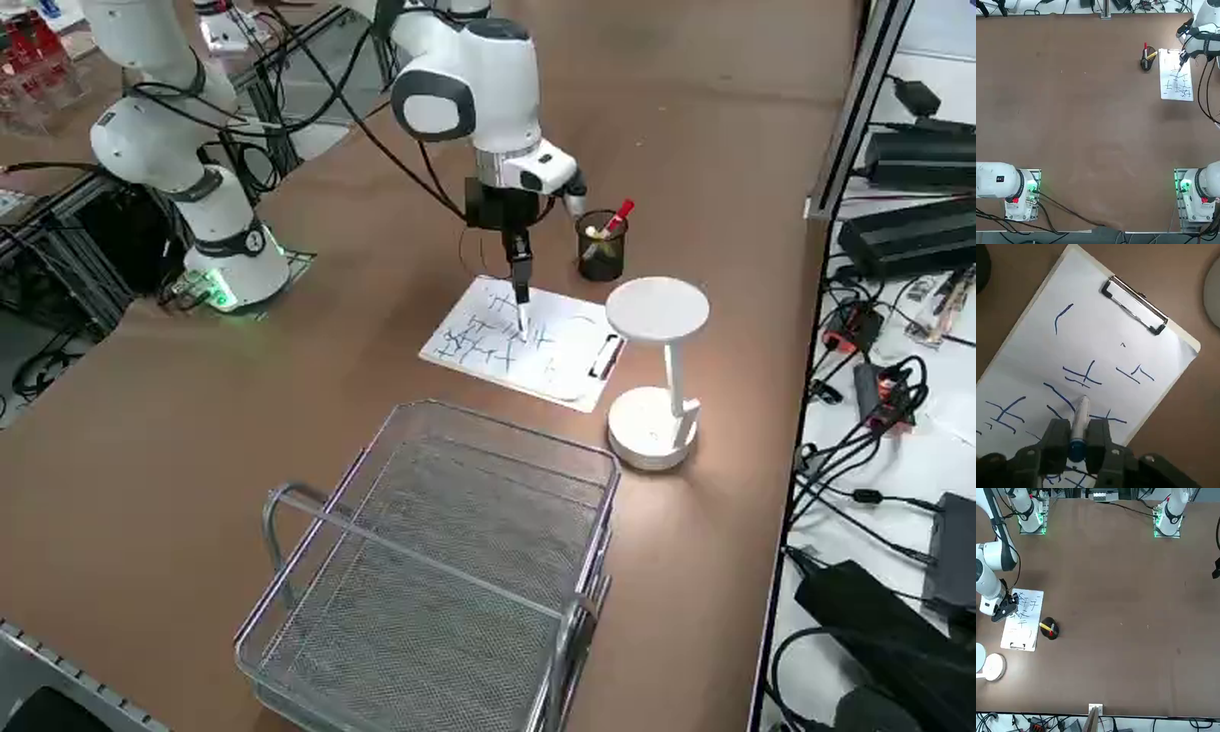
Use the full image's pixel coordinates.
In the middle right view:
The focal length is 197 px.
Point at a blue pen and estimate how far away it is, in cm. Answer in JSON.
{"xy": [1081, 422], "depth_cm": 15.1}
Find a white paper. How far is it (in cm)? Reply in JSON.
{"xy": [1045, 351], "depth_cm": 25.7}
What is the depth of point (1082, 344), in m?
0.26
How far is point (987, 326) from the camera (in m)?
0.25
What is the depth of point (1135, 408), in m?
0.28
